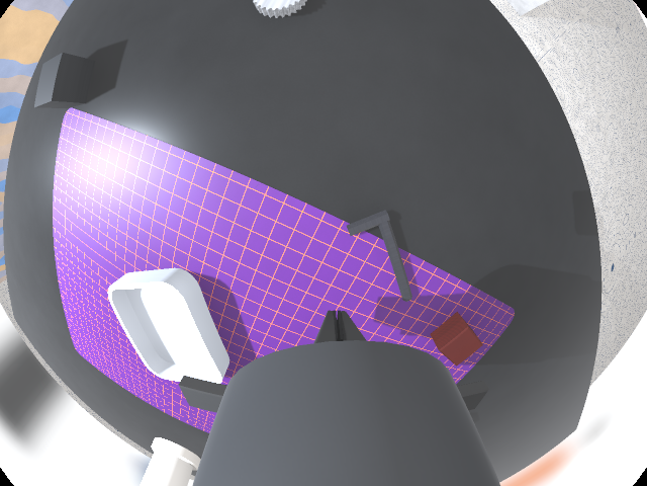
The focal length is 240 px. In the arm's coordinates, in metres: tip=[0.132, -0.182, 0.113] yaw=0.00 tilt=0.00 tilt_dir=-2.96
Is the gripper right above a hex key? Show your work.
Hex key: at (389, 245)
Where the gripper would land: (334, 302)
Offset right in the picture ≈ 0.027 m
Offset up in the picture ≈ 0.039 m
Picture right, in the arm's axes = (cos(yaw), sin(yaw)) = (cos(0.00), sin(0.00)) = (1.000, 0.000)
Picture up, in the arm's axes = (-sin(yaw), cos(yaw)) = (0.000, 1.000)
Move = offset right × picture right + offset up × picture up = 0.027 × (1.000, 0.000) + 0.039 × (0.000, 1.000) = (0.027, 0.039) m
New position = tip + move = (0.132, -0.182) + (0.027, 0.039) = (0.159, -0.143) m
Distance to move = √(0.027² + 0.039²) = 0.047 m
Lined up (within 0.02 m)? 0.047 ≥ 0.02, so no
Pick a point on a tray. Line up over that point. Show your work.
Tray: at (169, 324)
Where the gripper would land: (334, 302)
Offset right in the picture ≈ -0.119 m
Offset up in the picture ≈ -0.032 m
Picture right, in the arm's axes = (cos(yaw), sin(yaw)) = (cos(0.00), sin(0.00)) = (1.000, 0.000)
Picture up, in the arm's axes = (-sin(yaw), cos(yaw)) = (0.000, 1.000)
Move = offset right × picture right + offset up × picture up = -0.119 × (1.000, 0.000) + (-0.032) × (0.000, 1.000) = (-0.119, -0.032) m
New position = tip + move = (0.132, -0.182) + (-0.119, -0.032) = (0.013, -0.214) m
Distance to move = √((-0.119)² + (-0.032)²) = 0.123 m
Lined up before moving (within 0.02 m)? 0.123 ≥ 0.02, so no
